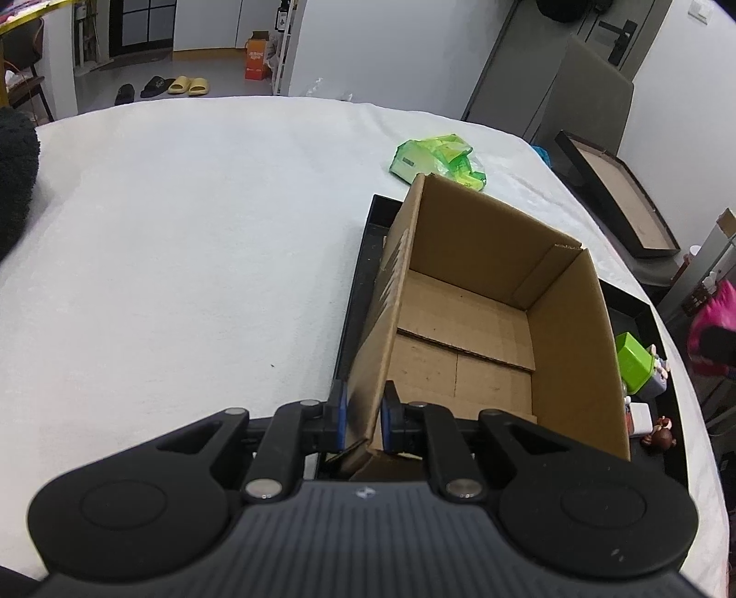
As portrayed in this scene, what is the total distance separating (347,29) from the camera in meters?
1.071

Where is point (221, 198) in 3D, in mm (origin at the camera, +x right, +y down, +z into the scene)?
(-146, -110, 318)

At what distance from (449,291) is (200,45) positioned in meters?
2.687

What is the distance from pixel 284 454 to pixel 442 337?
193mm

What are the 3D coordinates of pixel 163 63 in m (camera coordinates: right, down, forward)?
(-1.414, -1.712, 1.643)

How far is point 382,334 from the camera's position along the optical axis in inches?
6.02

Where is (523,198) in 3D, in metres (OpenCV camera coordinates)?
(0.257, -0.172, 0.489)

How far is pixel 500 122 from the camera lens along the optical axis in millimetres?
1329

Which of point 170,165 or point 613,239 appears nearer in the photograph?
point 170,165

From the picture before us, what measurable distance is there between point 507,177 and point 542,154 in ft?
0.794

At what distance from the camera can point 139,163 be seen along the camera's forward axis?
32.5 centimetres

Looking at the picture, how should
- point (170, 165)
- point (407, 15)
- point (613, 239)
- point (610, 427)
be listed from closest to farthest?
point (610, 427)
point (170, 165)
point (613, 239)
point (407, 15)

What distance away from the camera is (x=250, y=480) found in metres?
0.061

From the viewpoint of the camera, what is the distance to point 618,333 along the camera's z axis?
0.347 meters

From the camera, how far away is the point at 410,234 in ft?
0.589

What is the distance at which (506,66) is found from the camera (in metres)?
1.203

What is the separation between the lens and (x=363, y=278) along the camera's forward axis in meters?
0.283

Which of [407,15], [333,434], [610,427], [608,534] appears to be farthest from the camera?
[407,15]

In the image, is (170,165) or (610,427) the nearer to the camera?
(610,427)

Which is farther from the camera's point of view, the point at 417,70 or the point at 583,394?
the point at 417,70

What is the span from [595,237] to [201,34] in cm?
266.9

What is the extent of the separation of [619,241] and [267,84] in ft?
6.182

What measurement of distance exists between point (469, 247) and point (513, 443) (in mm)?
204
